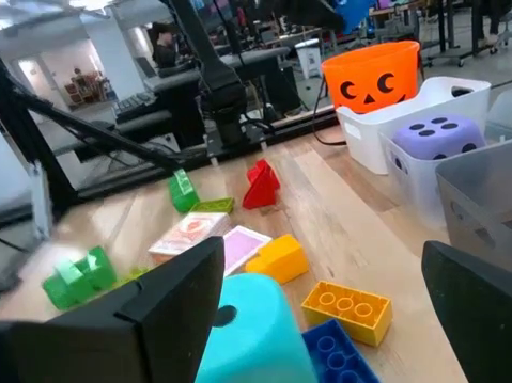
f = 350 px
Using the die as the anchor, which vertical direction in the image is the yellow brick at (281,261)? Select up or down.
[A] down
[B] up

A

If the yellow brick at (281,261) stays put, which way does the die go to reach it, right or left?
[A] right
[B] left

B

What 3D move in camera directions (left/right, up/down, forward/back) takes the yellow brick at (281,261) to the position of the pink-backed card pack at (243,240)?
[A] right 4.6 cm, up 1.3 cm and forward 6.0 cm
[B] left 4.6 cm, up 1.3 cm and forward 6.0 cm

B

